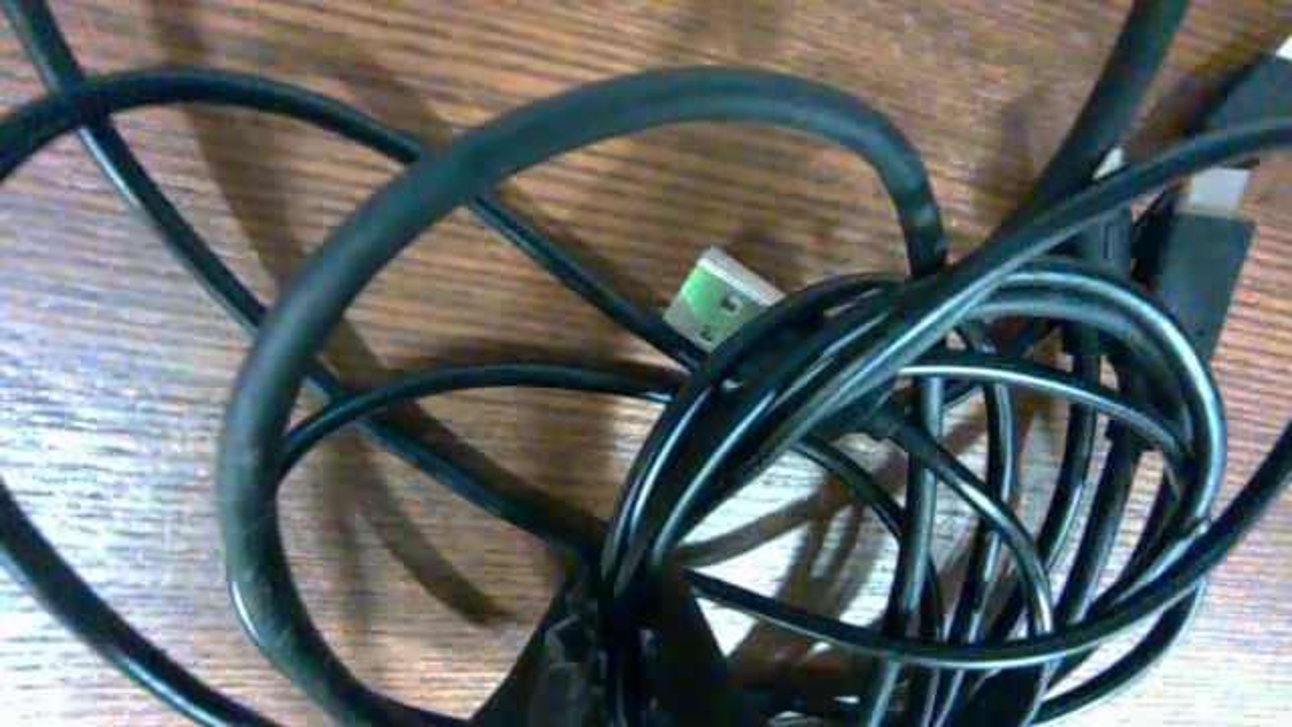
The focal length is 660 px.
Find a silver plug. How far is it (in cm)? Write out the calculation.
Pixel: (719, 299)
Opposite edges: (696, 342), (746, 269)
Size in the image = sqrt((746 - 696)**2 + (342 - 269)**2) = 88 px
Real size ~ 1.2 cm
Depth = focal length * real size / size in the image = 660 * 1.2 / 88 = 9.0 cm
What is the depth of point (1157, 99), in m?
0.10
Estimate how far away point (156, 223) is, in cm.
7.4
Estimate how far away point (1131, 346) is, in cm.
9.0
